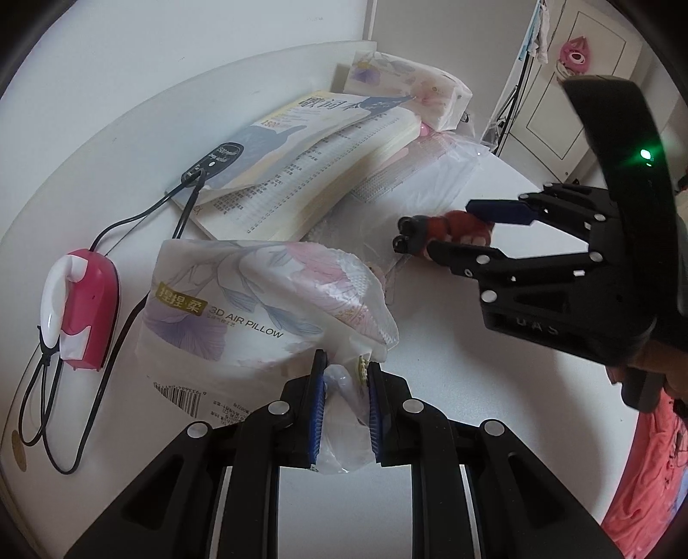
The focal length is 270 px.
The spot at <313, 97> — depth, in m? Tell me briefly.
Measured from the camera, the spot at <313, 97> is 0.230 metres away.
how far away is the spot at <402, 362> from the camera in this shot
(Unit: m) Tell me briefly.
Looking through the camera, the spot at <402, 362> is about 0.157 metres away.
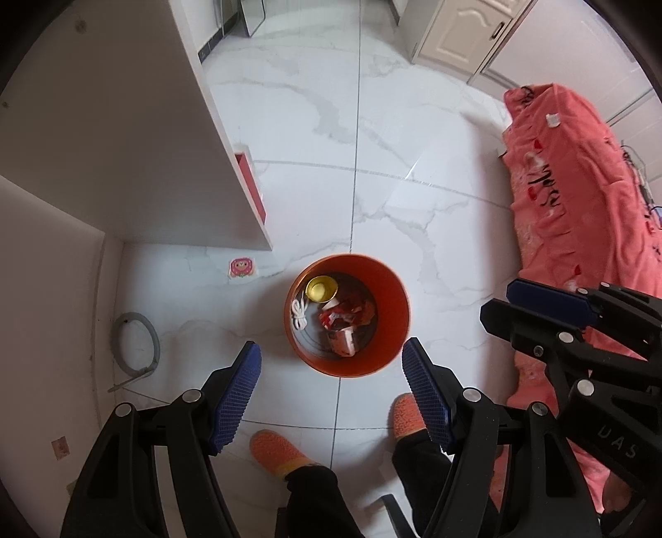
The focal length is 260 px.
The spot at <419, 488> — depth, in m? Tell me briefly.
Measured from the camera, the spot at <419, 488> is 0.403 metres away.
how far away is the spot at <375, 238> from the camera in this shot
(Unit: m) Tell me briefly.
Looking through the camera, the spot at <375, 238> is about 0.724 metres away.
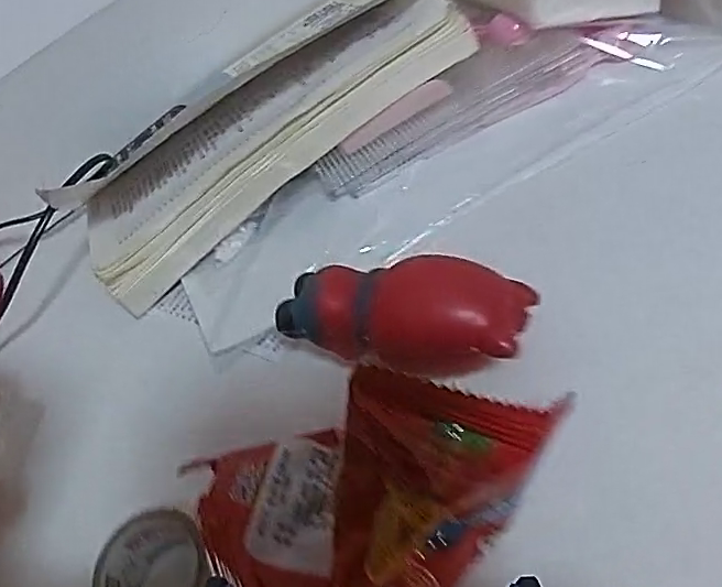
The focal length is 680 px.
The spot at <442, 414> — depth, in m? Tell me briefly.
Measured from the camera, the spot at <442, 414> is 0.140 metres away.
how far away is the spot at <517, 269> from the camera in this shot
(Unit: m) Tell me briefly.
Looking through the camera, the spot at <517, 269> is about 0.247 metres away.
